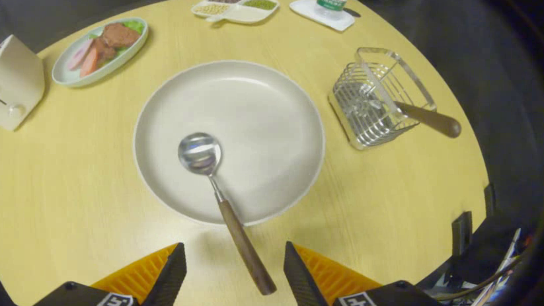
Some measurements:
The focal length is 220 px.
Q1. what is distance of point column 268, row 7 to the camera
Use inches. A rough figure will do. Leave out the unit.
A1. 14

Q2. Range to point column 198, row 20 in inches? A rough figure will do. Leave out the unit.
A2. 13

Q3. Tell me the distance from the viewpoint to point column 82, row 240. Use inches. A rough figure will do. Leave out the unit.
A3. 6

Q4. Distance of point column 217, row 246 from the lens in inches? A rough figure will do. Leave out the unit.
A4. 7

Q5. I need the actual distance from point column 198, row 20 to point column 101, row 221, not the on-screen one. Use inches. A rough figure will do. Leave out the unit.
A5. 16

Q6. is point column 126, row 54 closer than 5 in to the camera
(yes/no)
A6. no

